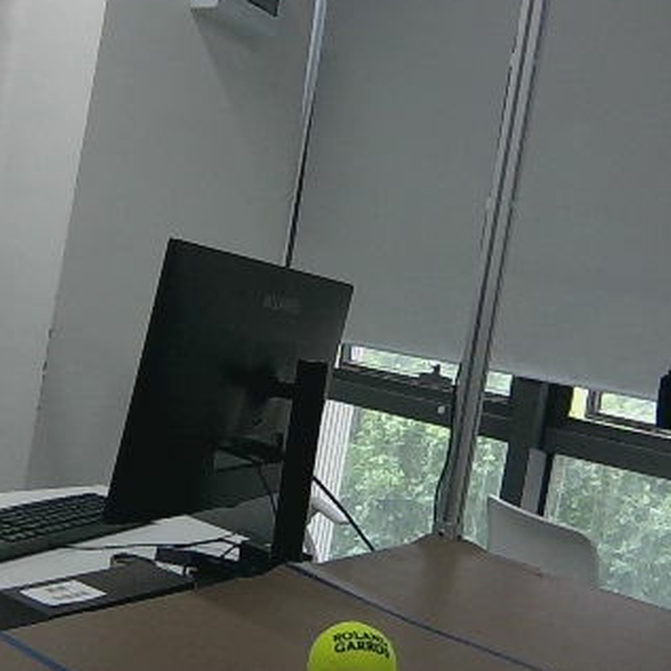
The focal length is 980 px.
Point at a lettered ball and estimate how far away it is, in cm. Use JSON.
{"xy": [350, 661], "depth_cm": 72.5}
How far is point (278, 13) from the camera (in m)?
2.90
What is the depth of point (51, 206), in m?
2.47
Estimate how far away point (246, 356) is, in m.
1.22
